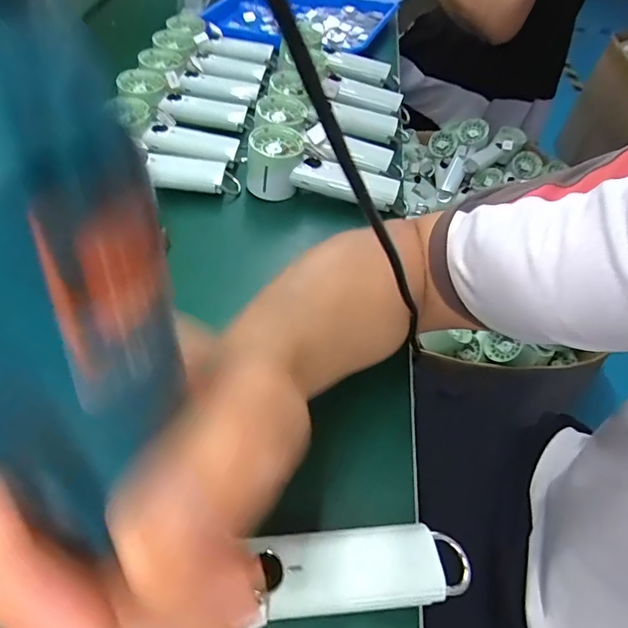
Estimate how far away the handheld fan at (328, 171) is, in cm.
51.6
